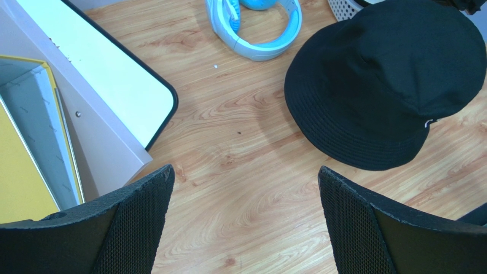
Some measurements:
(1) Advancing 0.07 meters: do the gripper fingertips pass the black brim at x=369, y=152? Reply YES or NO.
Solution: NO
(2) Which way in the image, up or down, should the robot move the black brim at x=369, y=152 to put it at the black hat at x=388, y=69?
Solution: Up
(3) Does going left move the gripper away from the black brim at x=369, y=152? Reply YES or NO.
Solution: YES
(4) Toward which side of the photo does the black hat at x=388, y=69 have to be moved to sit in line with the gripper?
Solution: Left
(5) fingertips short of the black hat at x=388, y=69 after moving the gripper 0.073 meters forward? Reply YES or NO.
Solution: YES
